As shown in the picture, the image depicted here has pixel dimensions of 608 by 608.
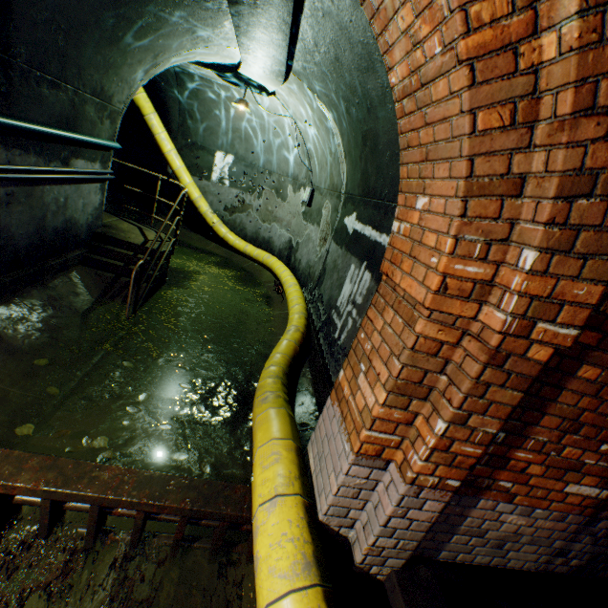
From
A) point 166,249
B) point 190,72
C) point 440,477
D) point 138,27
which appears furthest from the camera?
point 190,72

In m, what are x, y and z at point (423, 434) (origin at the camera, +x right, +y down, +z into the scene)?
(0.68, 0.74, 1.75)

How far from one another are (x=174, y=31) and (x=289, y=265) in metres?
5.73

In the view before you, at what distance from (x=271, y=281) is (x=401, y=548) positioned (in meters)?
7.59

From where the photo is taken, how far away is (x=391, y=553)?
201 cm

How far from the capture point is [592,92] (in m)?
1.08

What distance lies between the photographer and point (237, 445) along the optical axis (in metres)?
3.54

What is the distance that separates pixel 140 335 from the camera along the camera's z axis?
5.07m

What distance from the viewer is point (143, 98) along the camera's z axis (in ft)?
26.9

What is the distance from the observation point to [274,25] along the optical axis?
151 inches

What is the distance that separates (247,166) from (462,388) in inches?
393

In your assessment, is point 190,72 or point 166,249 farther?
point 190,72

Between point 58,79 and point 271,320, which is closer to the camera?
point 58,79

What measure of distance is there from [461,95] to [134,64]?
5735mm

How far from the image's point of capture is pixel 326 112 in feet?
18.9

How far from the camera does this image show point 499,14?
1082 mm

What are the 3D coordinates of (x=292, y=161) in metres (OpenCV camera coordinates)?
(-0.35, -4.15, 8.85)

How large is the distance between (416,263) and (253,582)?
8.78 feet

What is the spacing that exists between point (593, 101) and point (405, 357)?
1.24m

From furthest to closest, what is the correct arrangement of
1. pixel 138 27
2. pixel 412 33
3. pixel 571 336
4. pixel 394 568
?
pixel 138 27, pixel 394 568, pixel 571 336, pixel 412 33

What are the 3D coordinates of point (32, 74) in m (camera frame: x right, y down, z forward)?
(-3.06, -2.60, 3.44)

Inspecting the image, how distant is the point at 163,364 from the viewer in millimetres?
4598

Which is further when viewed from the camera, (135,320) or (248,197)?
(248,197)
